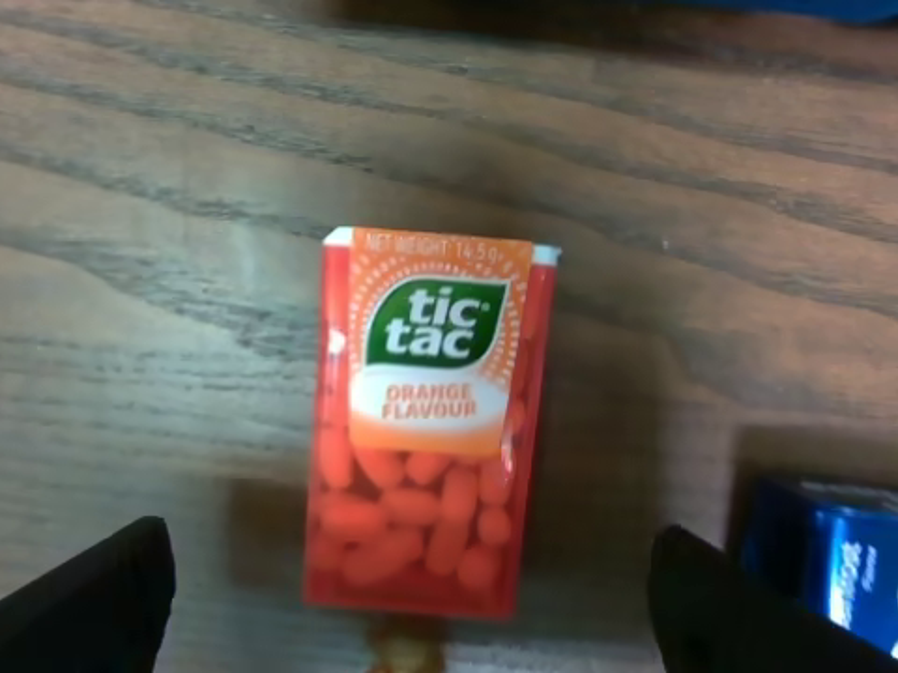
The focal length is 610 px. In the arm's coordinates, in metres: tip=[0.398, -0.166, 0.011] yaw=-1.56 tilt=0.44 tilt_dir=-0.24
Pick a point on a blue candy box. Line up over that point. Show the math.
Blue candy box: at (887, 572)
Where the gripper would land: (398, 551)
Error right in the picture: about 0.076 m
Error up in the picture: about 0.000 m
Picture right, in the arm's axes = (cos(yaw), sin(yaw)) = (cos(-1.56), sin(-1.56)) = (0.011, -1.000)
Picture up, in the arm's axes = (-sin(yaw), cos(yaw)) = (1.000, 0.011)
Move = error right * picture right + error up * picture up = 0.076 * (0.011, -1.000) + 0.000 * (1.000, 0.011) = (0.001, -0.076) m
New position = tip + move = (0.398, -0.166) + (0.001, -0.076) = (0.399, -0.242) m
Distance to move = sqrt(0.001^2 + (-0.076)^2) = 0.076 m
Lined up already (within 0.02 m)? 0.076 >= 0.02, so no
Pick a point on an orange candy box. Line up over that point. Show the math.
Orange candy box: at (421, 421)
Where the gripper would land: (398, 551)
Error right in the picture: about 0.003 m
Error up in the picture: about 0.022 m
Picture right, in the arm's axes = (cos(yaw), sin(yaw)) = (cos(-1.56), sin(-1.56)) = (0.011, -1.000)
Picture up, in the arm's axes = (-sin(yaw), cos(yaw)) = (1.000, 0.011)
Move = error right * picture right + error up * picture up = 0.003 * (0.011, -1.000) + 0.022 * (1.000, 0.011) = (0.022, -0.003) m
New position = tip + move = (0.398, -0.166) + (0.022, -0.003) = (0.420, -0.169) m
Distance to move = sqrt(0.022^2 + (-0.003)^2) = 0.022 m
Lined up already (within 0.02 m)? 0.022 >= 0.02, so no
